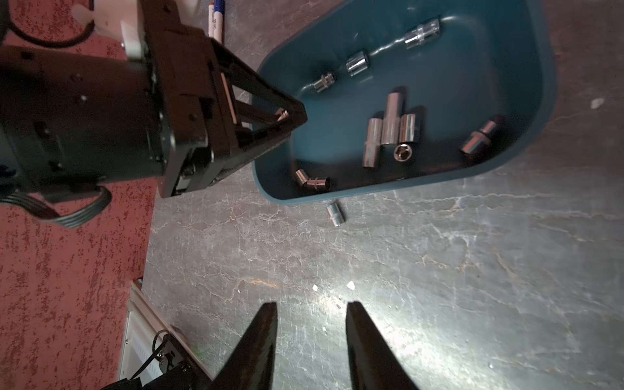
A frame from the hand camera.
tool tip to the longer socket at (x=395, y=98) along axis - 7 in
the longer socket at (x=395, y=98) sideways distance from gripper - 3 in to the right
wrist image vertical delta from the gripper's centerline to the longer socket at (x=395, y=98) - 3 in up
